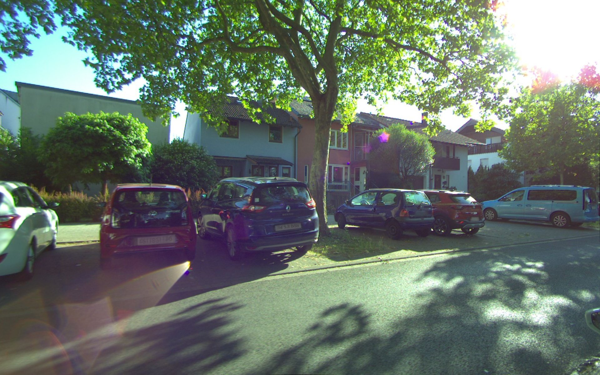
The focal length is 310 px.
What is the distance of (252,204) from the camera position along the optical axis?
226 inches

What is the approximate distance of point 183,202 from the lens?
589 cm

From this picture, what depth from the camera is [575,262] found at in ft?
22.0

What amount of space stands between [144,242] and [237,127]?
1653cm

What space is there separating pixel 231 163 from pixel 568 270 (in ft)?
64.3

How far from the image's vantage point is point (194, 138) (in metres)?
21.2

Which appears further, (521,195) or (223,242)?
(521,195)

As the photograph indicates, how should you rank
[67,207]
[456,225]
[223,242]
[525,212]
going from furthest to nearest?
[525,212], [67,207], [456,225], [223,242]

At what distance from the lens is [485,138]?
1615 inches

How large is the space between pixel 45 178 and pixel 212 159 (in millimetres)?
9382

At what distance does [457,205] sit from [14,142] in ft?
59.7

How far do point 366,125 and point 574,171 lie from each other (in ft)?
72.4

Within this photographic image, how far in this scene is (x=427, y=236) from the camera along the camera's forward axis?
9.60 metres

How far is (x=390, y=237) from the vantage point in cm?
906

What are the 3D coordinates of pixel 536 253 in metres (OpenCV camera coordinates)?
(5.72, 1.50, 7.52)

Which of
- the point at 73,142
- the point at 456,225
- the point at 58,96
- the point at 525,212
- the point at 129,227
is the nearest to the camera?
the point at 129,227

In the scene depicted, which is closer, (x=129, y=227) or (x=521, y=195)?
(x=129, y=227)

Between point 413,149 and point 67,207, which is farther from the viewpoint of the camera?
point 413,149

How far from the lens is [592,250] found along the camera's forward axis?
805 centimetres

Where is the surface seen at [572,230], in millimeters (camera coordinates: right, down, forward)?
(10673, 1533, 12154)

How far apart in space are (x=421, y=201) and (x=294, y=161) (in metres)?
14.6

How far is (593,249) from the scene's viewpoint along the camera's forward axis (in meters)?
8.22

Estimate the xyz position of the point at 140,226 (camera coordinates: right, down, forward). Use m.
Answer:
(-2.84, 0.62, 5.39)
